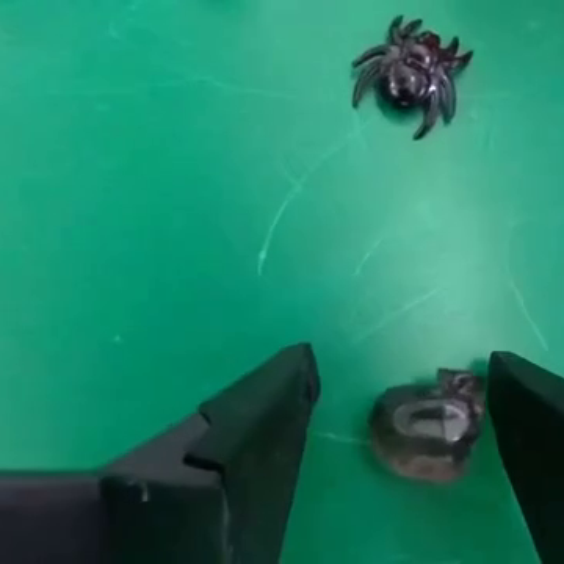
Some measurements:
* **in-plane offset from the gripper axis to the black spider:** Right 0.003 metres; up 0.061 metres
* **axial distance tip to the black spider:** 0.034 metres
